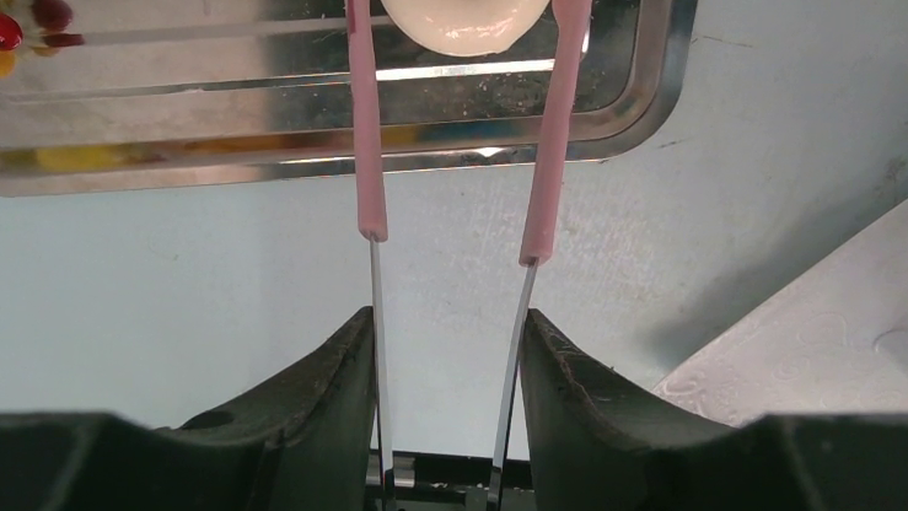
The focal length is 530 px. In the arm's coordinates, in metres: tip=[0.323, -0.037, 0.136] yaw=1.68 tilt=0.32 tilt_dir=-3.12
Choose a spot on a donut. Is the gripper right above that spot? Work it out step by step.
Donut: at (467, 5)
Where the gripper would land: (446, 156)
Error right in the image ≈ 0.008 m
Error up in the image ≈ 0.070 m
Image right, in the arm's axes = (cos(yaw), sin(yaw)) = (cos(1.68), sin(1.68)) = (-0.109, 0.994)
Image up, in the arm's axes = (-sin(yaw), cos(yaw)) = (-0.994, -0.109)
Move = error right · image right + error up · image up = 0.008 · (-0.109, 0.994) + 0.070 · (-0.994, -0.109) = (-0.070, 0.000) m
Target = tip + move = (0.323, -0.037) + (-0.070, 0.000) = (0.253, -0.037) m
Distance to move = √((-0.070)² + 0.000²) = 0.070 m
Lined up (within 0.02 m)? 0.070 ≥ 0.02, so no
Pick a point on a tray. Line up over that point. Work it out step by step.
Tray: at (243, 140)
Where the gripper would land: (446, 156)
Error right in the image ≈ -0.096 m
Error up in the image ≈ 0.005 m
Image right, in the arm's axes = (cos(yaw), sin(yaw)) = (cos(1.68), sin(1.68)) = (-0.109, 0.994)
Image up, in the arm's axes = (-sin(yaw), cos(yaw)) = (-0.994, -0.109)
Move = error right · image right + error up · image up = -0.096 · (-0.109, 0.994) + 0.005 · (-0.994, -0.109) = (0.005, -0.096) m
Target = tip + move = (0.323, -0.037) + (0.005, -0.096) = (0.328, -0.133) m
Distance to move = √(0.005² + (-0.096)²) = 0.096 m
Lined up to begin with (within 0.02 m)? 0.096 ≥ 0.02, so no
